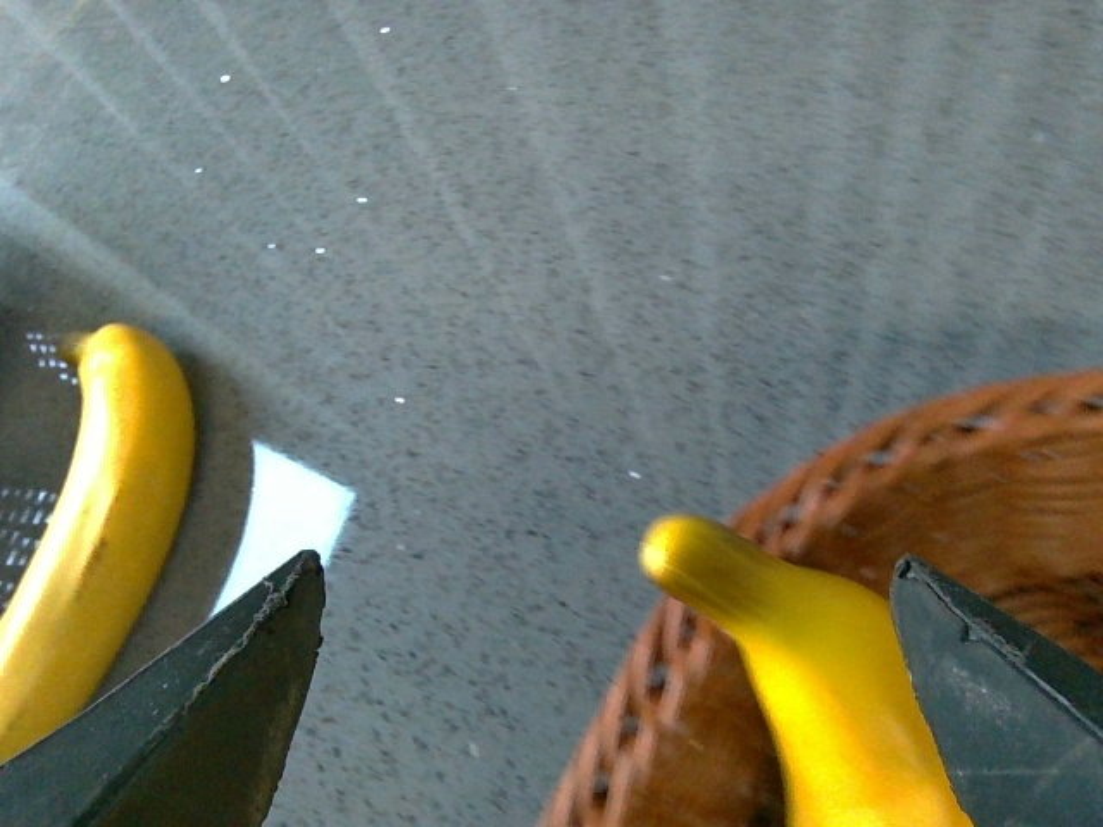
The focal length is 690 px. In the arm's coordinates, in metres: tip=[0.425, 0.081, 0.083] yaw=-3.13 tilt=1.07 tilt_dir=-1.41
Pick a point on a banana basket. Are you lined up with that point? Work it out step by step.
Banana basket: at (978, 481)
Where the gripper would land, going straight down: (655, 660)
Error right in the image ≈ 0.076 m
Error up in the image ≈ 0.037 m
Image right, in the arm's axes = (cos(yaw), sin(yaw)) = (cos(-3.13), sin(-3.13)) = (-1.000, -0.012)
Image up, in the arm's axes = (-sin(yaw), cos(yaw)) = (0.012, -1.000)
Move = error right × image right + error up × image up = 0.076 × (-1.000, -0.012) + 0.037 × (0.012, -1.000) = (-0.076, -0.038) m
Target = tip + move = (0.425, 0.081) + (-0.076, -0.038) = (0.349, 0.043) m
Distance to move = √((-0.076)² + (-0.038)²) = 0.085 m
Lined up (within 0.02 m)? 0.085 ≥ 0.02, so no
